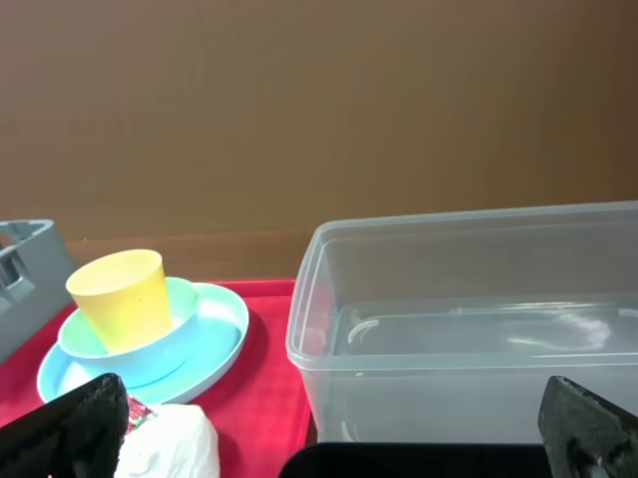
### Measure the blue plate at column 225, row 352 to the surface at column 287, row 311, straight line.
Approximately 8.1 cm.

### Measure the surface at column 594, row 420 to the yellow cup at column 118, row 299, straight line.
Approximately 33.9 cm.

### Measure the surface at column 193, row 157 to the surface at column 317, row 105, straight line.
Approximately 19.5 cm.

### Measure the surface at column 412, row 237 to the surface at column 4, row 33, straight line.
Approximately 60.2 cm.

